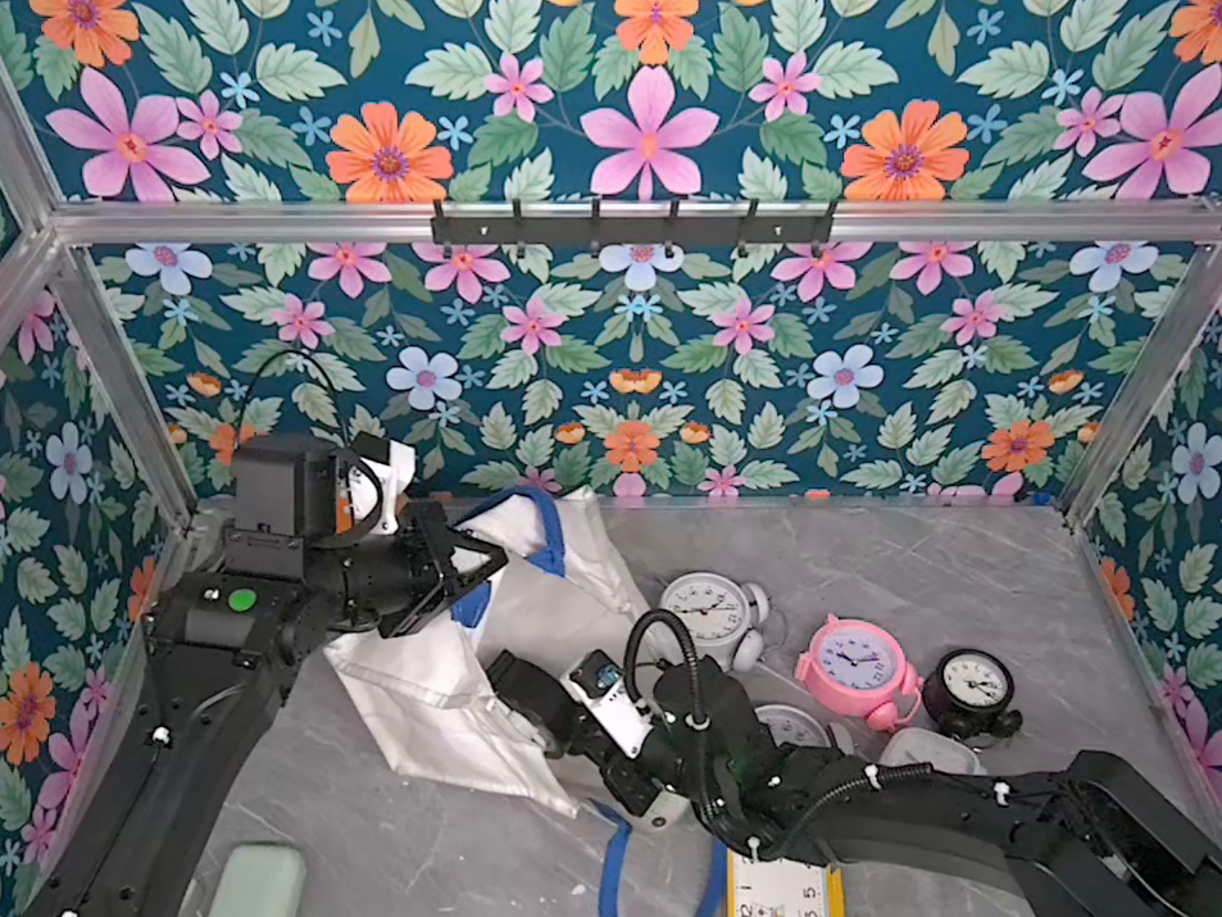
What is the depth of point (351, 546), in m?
0.642
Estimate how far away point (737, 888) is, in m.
0.880
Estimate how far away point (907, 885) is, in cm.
91.4
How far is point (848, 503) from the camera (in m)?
1.259
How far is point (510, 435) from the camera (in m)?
1.189
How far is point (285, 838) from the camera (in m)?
0.950
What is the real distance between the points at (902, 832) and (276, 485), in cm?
44.3
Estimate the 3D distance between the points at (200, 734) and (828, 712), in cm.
72.5
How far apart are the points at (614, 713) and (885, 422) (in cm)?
61.3
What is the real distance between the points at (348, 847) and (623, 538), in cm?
50.6
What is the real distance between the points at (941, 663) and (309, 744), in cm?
69.2
